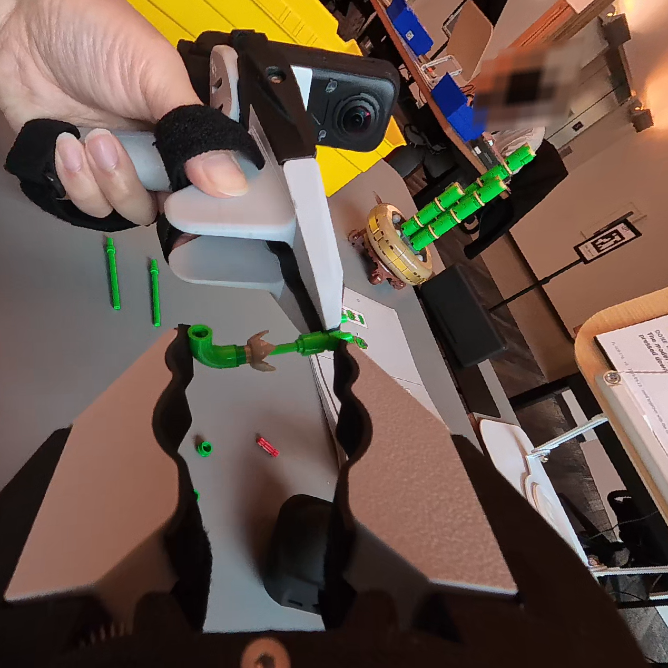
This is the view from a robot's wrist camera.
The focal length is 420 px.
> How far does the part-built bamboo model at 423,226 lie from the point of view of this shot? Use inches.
The depth is 19.6 inches.
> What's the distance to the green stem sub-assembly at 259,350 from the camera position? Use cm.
That's 13.9 centimetres.
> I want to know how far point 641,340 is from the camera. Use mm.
Close to 461 millimetres.
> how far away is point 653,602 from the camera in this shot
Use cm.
197.3 centimetres, roughly.
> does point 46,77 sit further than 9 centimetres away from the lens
yes
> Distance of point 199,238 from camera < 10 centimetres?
no
